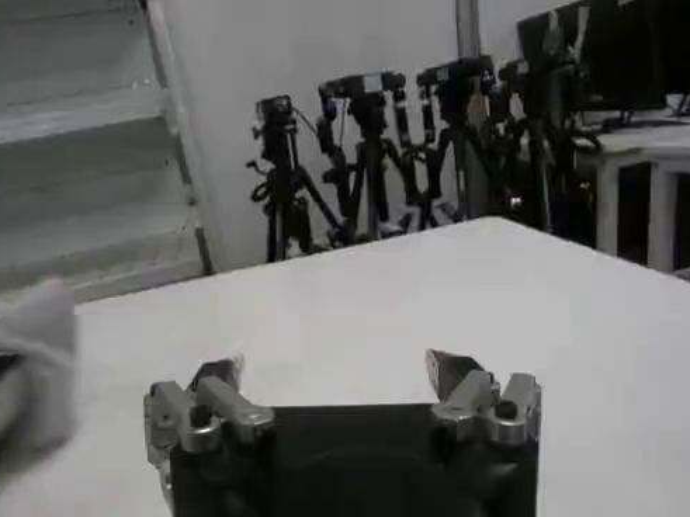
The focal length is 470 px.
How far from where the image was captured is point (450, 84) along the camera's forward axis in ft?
4.314

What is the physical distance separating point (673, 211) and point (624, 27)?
57.2cm

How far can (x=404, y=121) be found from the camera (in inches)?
56.12

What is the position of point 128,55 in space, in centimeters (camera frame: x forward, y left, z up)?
(130.1, 61.6, 57.5)

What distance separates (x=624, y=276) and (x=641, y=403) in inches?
8.59

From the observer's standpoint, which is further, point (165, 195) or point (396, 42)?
point (396, 42)

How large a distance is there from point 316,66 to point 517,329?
1.447 m

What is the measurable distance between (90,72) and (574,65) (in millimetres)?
1334

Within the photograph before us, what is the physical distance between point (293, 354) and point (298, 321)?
0.075m

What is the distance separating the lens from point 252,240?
64.55 inches

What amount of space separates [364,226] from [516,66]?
2.173 ft

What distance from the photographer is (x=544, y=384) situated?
33.1 centimetres

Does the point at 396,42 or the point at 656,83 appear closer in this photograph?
the point at 656,83

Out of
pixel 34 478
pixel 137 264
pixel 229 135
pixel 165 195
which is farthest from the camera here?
pixel 229 135

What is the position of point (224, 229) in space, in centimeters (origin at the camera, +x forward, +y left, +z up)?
(160.3, 42.1, 9.9)

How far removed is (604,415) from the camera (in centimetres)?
29.2

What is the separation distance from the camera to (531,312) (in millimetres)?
437

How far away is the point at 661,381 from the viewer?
313 millimetres

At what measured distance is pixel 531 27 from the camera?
175.0 cm

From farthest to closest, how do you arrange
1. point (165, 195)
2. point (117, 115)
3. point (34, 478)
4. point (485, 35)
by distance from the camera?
point (485, 35) > point (165, 195) > point (117, 115) > point (34, 478)

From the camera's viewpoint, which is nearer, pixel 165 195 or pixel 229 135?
pixel 165 195

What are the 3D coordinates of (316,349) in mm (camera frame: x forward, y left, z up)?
(436, 27, -85)

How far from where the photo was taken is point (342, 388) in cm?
36.7
